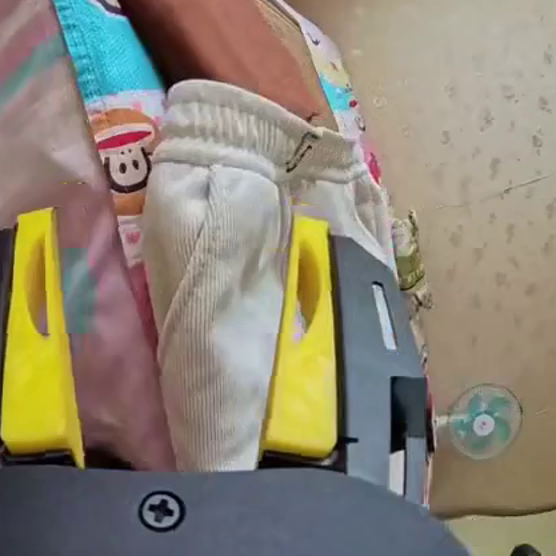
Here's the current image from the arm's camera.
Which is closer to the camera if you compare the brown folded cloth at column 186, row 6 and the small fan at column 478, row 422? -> the brown folded cloth
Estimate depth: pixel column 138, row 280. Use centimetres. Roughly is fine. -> 24 centimetres
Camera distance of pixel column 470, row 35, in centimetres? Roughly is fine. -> 136 centimetres
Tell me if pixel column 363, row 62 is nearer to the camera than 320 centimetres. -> yes
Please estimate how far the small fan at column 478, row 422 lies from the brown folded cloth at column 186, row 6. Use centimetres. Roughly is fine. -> 197 centimetres
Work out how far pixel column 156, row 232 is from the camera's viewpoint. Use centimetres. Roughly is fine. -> 22 centimetres
